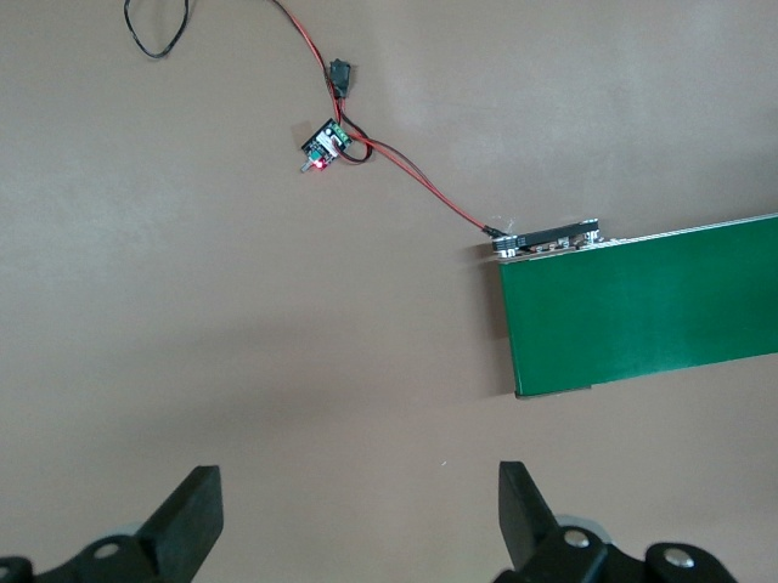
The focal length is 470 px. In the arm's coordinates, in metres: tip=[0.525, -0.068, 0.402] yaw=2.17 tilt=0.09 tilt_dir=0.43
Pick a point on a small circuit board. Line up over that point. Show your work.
Small circuit board: at (331, 139)
Spot straight below the gripper: (389, 287)
Gap right in the picture ≈ -0.063 m
Gap up in the picture ≈ 0.172 m
Picture right, in the arm's axes = (cos(yaw), sin(yaw)) = (cos(2.17), sin(2.17)) = (-0.564, 0.826)
Picture up, in the arm's axes = (-sin(yaw), cos(yaw)) = (-0.826, -0.564)
Move = gap right * picture right + gap up * picture up = -0.063 * (-0.564, 0.826) + 0.172 * (-0.826, -0.564) = (-0.107, -0.149) m
Target = tip + move = (0.525, -0.068) + (-0.107, -0.149) = (0.418, -0.217) m
Distance to move = sqrt((-0.107)^2 + (-0.149)^2) = 0.183 m
Already lined up (within 0.02 m)? 0.183 >= 0.02, so no
